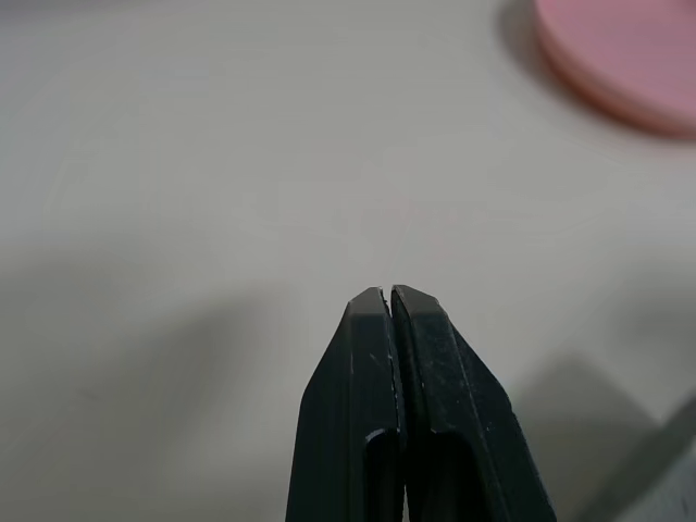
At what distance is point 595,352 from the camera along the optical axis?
0.176 m

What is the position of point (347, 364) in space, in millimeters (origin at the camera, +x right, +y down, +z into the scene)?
(0, 16, 69)

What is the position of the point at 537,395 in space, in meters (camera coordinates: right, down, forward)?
(0.073, 0.051, 0.163)

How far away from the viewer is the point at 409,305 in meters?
0.080

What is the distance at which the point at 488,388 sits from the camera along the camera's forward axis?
0.065 metres

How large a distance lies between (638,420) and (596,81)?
19.5 centimetres

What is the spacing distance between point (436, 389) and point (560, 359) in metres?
0.134

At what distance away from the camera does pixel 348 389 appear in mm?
64

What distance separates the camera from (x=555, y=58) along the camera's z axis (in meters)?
0.264

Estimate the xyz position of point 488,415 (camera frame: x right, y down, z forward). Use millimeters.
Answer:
(20, 22, 61)

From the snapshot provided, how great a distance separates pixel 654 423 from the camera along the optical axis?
0.162 meters

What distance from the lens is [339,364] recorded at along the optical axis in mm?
69

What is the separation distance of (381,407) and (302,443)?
0.012m

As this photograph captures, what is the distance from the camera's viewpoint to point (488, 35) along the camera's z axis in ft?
0.959

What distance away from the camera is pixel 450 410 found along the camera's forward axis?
6.0cm
